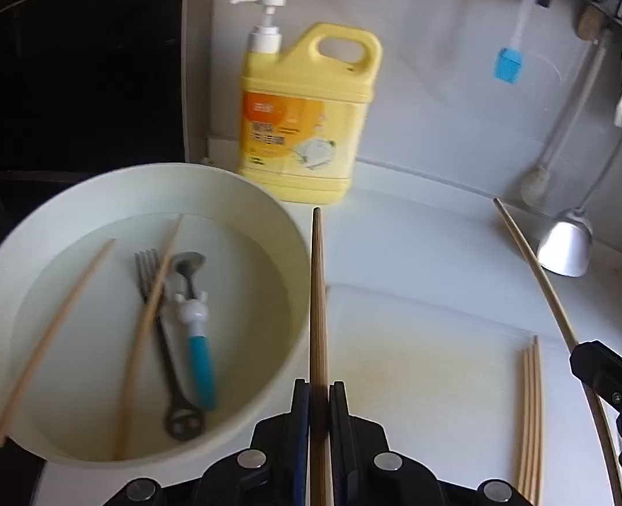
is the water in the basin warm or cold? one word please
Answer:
unknown
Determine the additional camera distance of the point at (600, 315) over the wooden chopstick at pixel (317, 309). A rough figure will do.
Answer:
232 mm
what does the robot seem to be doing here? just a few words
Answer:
washing or sorting utensils
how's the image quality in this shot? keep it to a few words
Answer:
a bit soft, but clear enough
